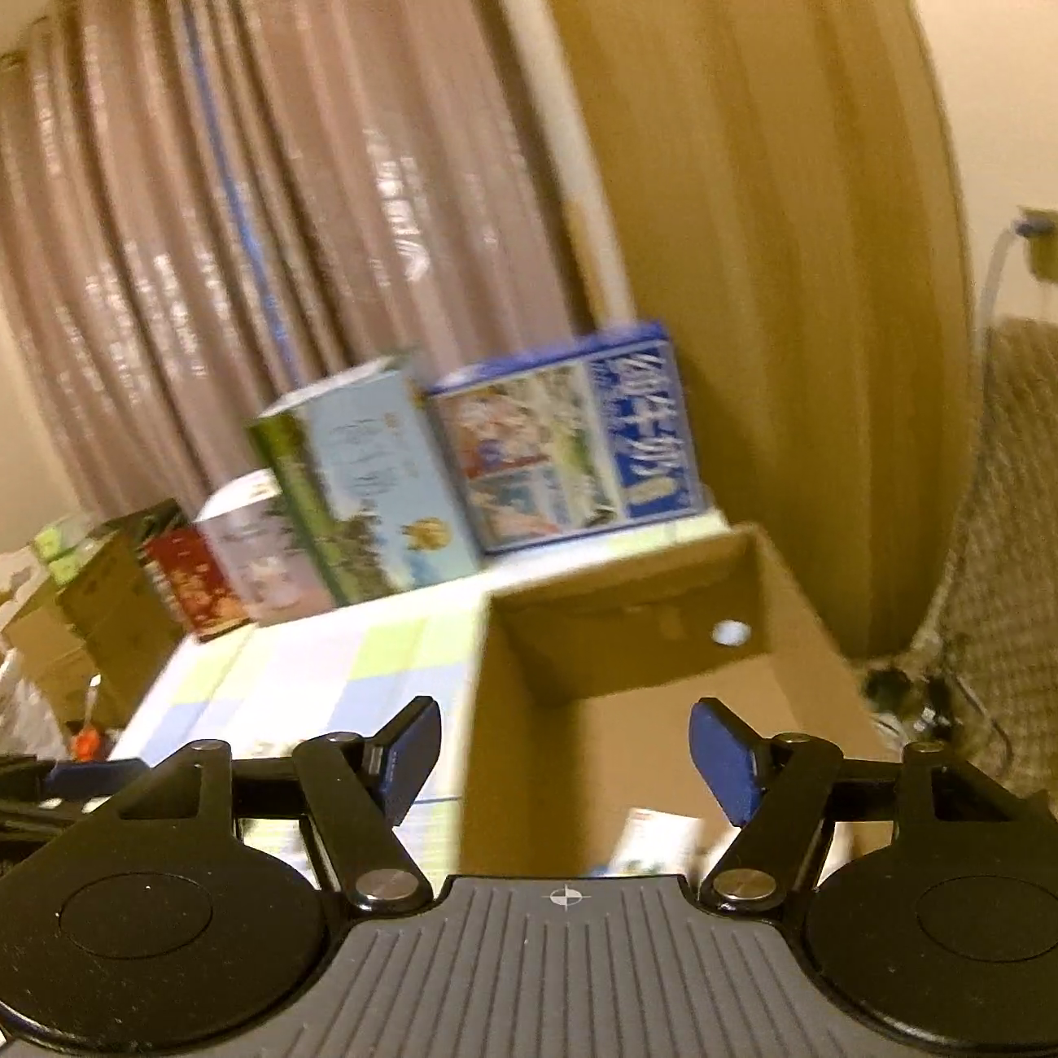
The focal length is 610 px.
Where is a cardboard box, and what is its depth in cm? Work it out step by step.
Position in the image: (573, 439)
Endpoints: (546, 348), (586, 534)
Span in pixels = √((586 - 546)² + (534 - 348)²) = 190 px
Real span ≈ 23.0 cm
Distance = focal length × real span / span in pixels = 610 × 23.0 / 190 = 73.8 cm
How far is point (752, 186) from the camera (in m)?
0.616
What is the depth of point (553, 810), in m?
0.429
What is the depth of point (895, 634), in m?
0.975
